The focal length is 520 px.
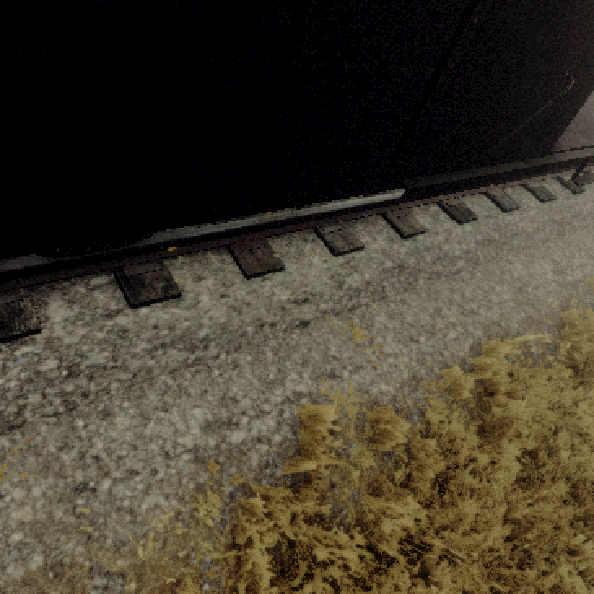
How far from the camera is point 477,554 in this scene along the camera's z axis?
3957 mm

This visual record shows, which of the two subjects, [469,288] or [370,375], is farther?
[469,288]

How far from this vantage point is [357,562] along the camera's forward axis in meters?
3.59

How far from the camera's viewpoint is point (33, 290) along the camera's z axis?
13.2 feet

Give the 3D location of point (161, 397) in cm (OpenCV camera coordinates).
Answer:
(-96, 69, 396)

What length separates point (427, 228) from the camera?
243 inches

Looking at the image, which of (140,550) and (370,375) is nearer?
(140,550)

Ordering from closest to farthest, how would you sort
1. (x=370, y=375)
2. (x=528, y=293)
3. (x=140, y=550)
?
(x=140, y=550), (x=370, y=375), (x=528, y=293)

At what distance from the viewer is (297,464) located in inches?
153

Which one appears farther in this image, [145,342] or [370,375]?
[370,375]

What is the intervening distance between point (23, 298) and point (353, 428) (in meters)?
2.69

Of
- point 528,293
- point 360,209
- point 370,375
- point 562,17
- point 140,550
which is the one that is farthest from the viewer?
point 528,293

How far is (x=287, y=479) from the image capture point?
13.1 ft

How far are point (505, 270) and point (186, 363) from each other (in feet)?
13.6

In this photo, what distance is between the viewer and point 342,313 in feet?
16.5

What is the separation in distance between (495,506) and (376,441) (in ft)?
3.68

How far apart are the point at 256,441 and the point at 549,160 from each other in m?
4.29

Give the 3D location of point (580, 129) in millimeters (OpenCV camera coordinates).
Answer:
(3817, -2265, 6556)

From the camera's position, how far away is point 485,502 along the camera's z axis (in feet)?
14.7

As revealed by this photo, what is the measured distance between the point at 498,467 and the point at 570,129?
4.45 m

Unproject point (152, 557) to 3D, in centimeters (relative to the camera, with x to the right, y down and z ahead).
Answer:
(-83, 149, 337)

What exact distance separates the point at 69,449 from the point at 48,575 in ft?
2.20

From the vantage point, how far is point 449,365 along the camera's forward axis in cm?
510
